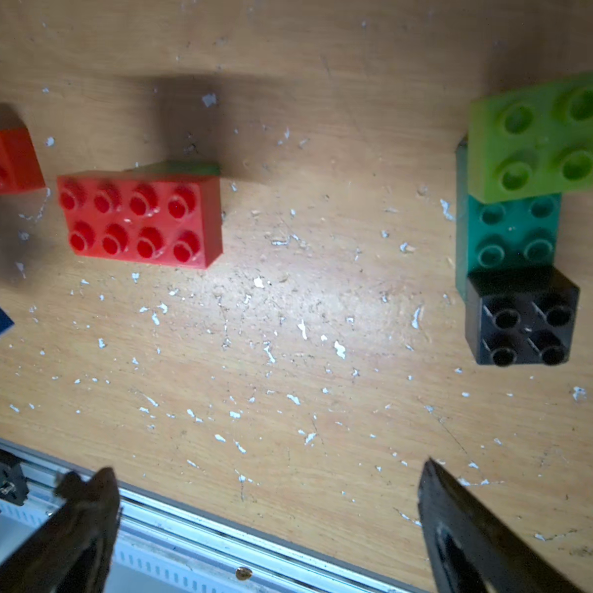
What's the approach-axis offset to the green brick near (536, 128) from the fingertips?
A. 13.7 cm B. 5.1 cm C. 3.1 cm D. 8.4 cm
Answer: B
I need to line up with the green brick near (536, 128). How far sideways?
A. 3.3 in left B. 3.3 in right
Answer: B
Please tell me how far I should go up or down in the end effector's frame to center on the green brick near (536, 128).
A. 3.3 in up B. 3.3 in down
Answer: A
